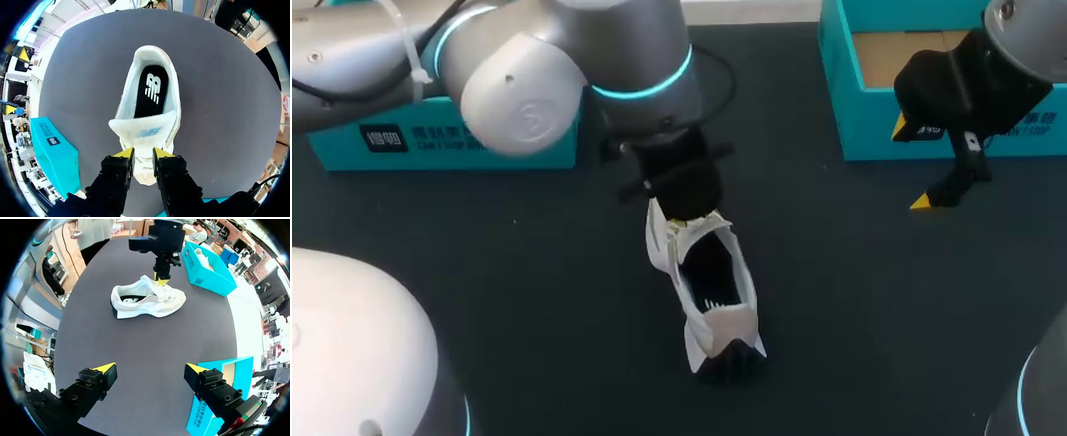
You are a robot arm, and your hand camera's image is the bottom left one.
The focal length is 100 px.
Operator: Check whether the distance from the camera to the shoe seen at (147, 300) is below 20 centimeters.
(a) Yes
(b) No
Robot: b
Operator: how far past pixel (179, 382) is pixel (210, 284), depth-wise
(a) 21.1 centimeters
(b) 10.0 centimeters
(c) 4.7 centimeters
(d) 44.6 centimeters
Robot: b
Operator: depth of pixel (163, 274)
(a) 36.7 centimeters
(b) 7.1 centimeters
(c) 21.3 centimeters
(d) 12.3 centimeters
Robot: c
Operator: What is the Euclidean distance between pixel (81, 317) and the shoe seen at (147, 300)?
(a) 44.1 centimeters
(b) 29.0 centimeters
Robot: b
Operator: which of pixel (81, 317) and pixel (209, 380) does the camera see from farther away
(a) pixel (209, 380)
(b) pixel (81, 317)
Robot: b
